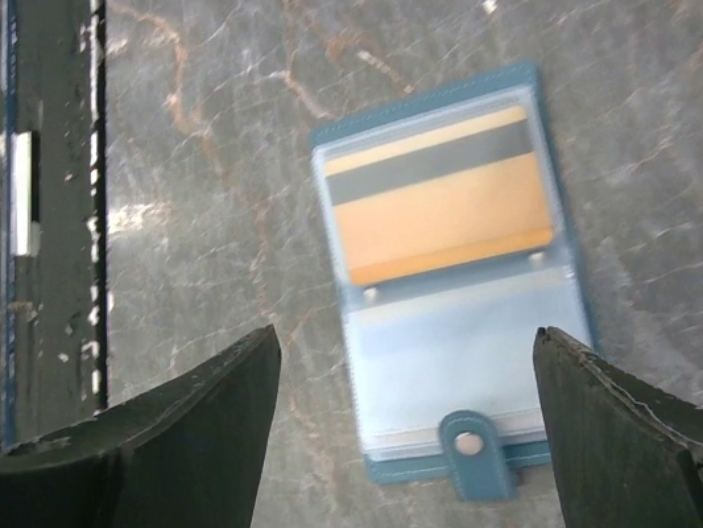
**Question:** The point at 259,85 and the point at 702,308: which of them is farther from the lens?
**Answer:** The point at 259,85.

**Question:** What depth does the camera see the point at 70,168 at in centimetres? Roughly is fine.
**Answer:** 33 centimetres.

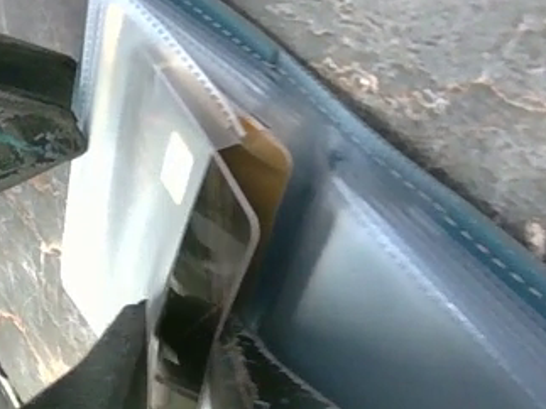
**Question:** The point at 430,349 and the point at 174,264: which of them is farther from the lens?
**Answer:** The point at 174,264.

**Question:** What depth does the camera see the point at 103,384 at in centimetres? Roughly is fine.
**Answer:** 10 centimetres.

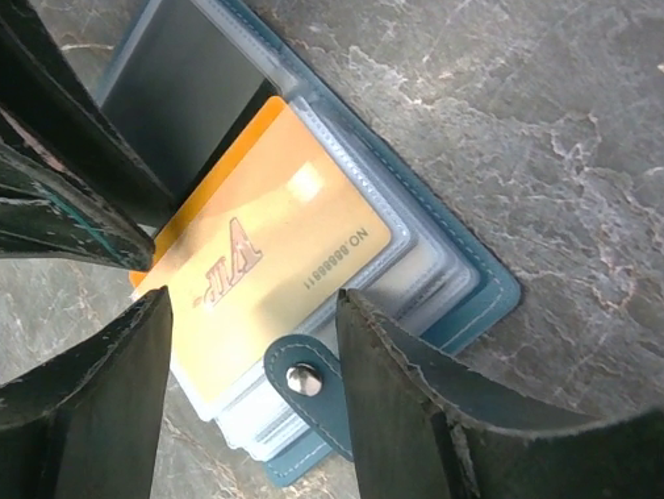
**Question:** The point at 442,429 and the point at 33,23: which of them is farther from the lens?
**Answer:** The point at 33,23.

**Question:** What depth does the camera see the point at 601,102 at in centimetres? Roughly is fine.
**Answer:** 14 centimetres.

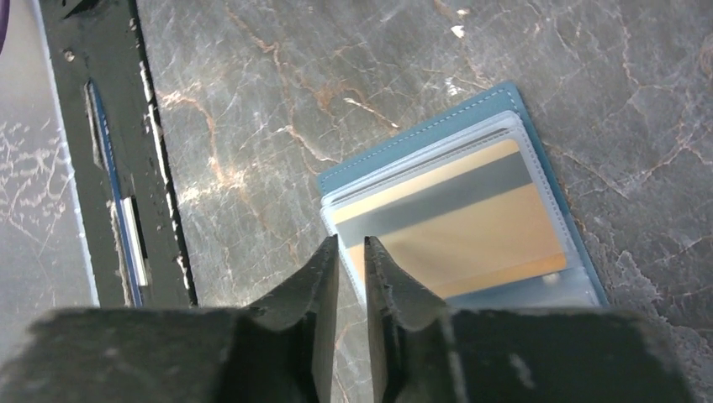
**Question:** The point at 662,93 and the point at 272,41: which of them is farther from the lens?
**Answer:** The point at 272,41.

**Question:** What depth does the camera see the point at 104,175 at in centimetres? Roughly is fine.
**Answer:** 29 centimetres.

